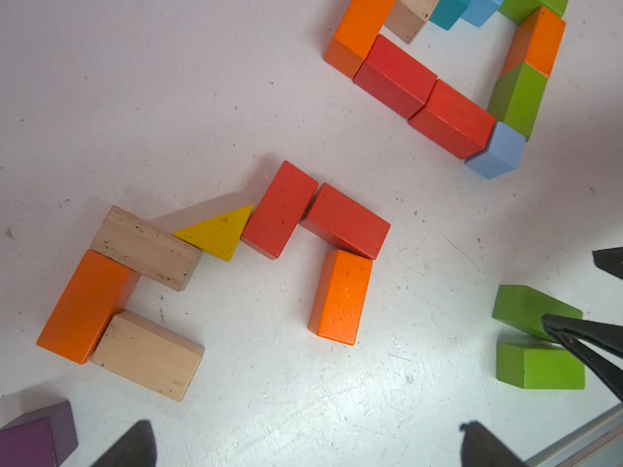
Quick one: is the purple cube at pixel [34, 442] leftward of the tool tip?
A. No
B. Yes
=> B
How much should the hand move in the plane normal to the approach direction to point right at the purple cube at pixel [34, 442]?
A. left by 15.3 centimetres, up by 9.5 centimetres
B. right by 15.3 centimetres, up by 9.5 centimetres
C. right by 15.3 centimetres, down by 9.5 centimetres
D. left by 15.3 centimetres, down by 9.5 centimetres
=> D
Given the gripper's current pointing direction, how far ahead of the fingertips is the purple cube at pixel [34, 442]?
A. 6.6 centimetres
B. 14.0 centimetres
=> A
